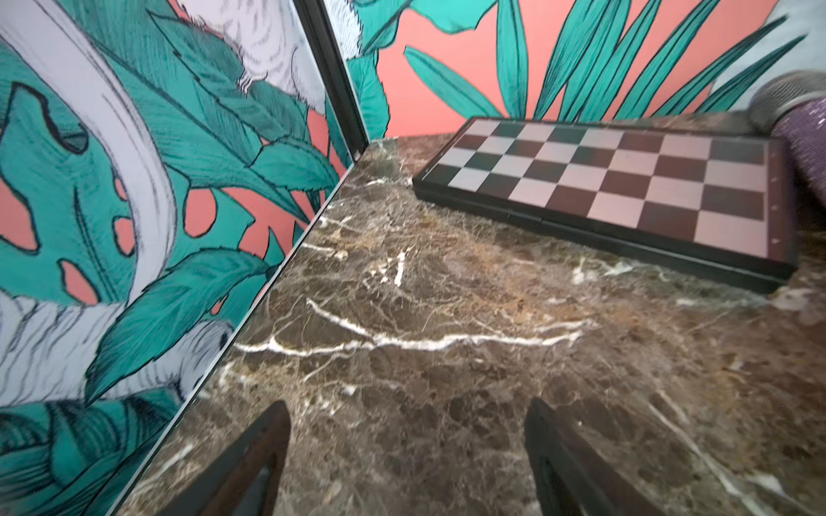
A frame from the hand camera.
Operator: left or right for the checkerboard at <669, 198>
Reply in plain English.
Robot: Compared with the jaws, the checkerboard at <669, 198> is off to the right.
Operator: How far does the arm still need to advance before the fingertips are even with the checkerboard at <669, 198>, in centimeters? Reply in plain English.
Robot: The axial distance from the jaws to the checkerboard at <669, 198> is 15.0 cm.
